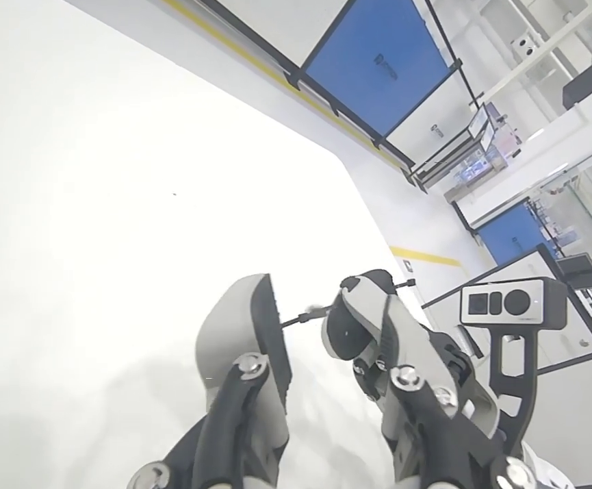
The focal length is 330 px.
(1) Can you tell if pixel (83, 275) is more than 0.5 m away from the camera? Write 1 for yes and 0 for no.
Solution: 0
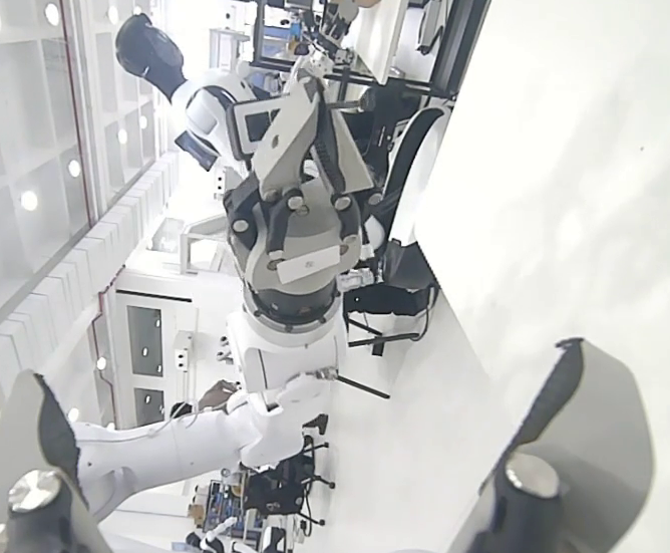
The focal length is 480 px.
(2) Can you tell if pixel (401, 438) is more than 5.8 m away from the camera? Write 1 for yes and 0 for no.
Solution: 0
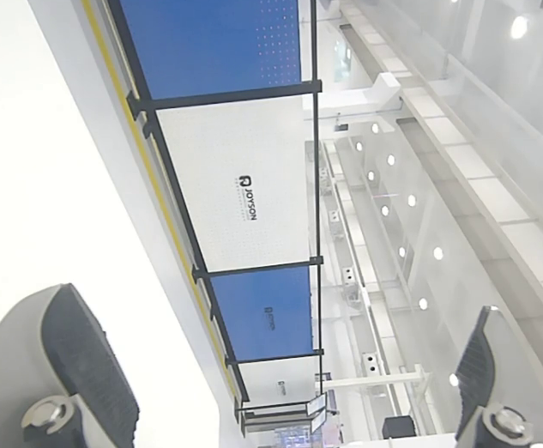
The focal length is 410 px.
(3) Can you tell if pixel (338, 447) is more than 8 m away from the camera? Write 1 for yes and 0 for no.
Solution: 0
